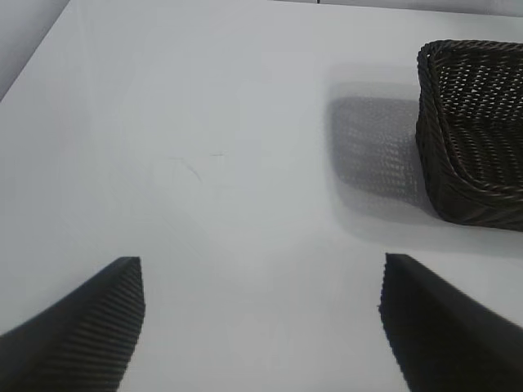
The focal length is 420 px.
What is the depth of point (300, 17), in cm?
63.1
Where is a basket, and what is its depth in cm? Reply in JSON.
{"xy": [469, 126], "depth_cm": 49.4}
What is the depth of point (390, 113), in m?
0.51
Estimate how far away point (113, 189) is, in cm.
42.3
